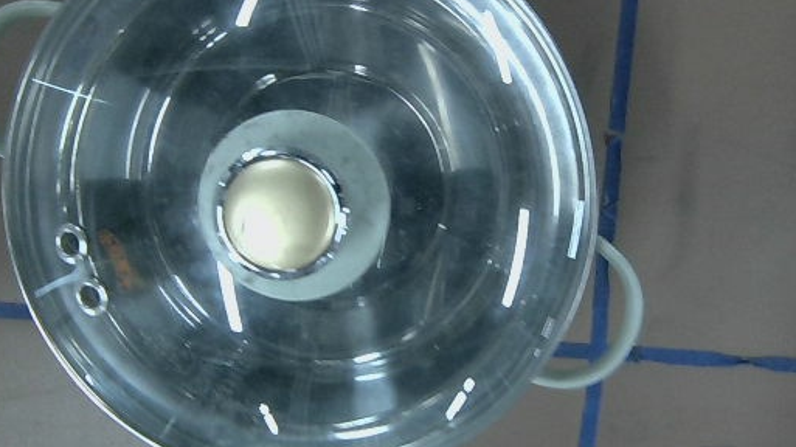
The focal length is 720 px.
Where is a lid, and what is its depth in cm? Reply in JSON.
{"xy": [300, 204], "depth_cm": 23.5}
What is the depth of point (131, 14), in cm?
29.9
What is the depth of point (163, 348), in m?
0.326
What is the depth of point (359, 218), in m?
0.256
